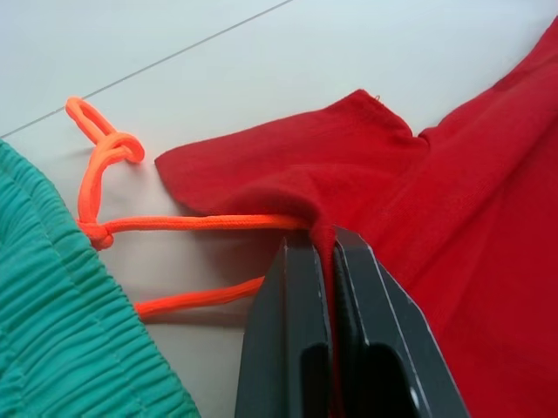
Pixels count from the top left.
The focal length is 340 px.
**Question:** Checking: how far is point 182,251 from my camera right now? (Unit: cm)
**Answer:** 12.0 centimetres.

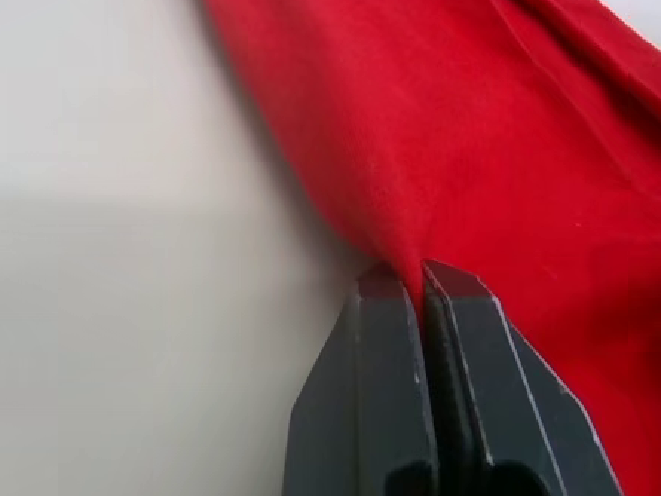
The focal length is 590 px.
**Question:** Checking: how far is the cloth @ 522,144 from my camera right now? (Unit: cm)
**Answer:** 13.6 centimetres.

